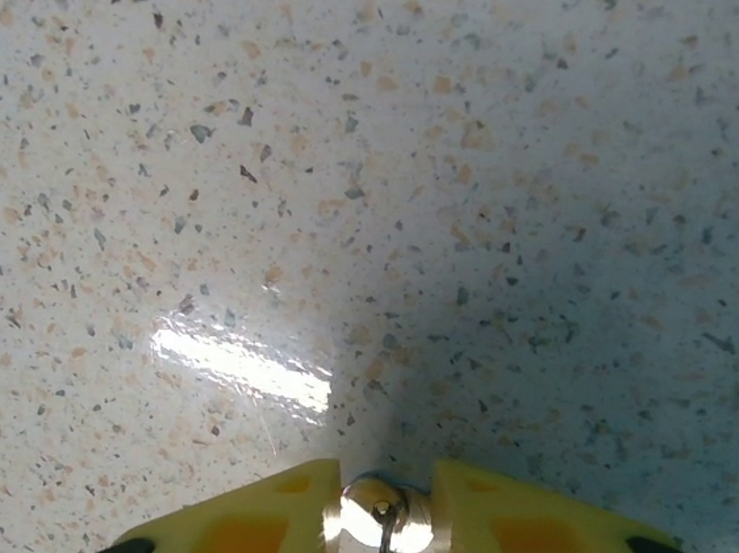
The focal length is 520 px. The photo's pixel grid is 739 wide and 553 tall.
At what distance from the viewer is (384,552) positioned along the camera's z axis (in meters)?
0.099

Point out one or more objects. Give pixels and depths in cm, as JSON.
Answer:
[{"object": "key", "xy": [387, 522], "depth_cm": 9.7}]

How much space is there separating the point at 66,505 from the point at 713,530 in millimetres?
140

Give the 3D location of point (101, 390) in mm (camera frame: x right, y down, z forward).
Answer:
(-60, 26, 115)

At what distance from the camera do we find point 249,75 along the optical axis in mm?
93

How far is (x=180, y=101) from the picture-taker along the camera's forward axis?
97mm

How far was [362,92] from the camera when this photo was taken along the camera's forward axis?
8.8 cm

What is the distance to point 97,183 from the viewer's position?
105 millimetres

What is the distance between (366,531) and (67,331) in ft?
0.256

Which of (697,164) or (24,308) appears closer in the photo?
(697,164)

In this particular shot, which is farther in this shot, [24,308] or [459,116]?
[24,308]

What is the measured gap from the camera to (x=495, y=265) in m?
0.088

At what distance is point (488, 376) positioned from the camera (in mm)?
92

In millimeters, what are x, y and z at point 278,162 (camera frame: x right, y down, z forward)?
(-17, -21, 95)

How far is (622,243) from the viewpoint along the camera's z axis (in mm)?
82

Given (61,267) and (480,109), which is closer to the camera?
(480,109)

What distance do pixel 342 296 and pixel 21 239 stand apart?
0.074m

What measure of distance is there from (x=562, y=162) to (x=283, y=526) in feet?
0.225
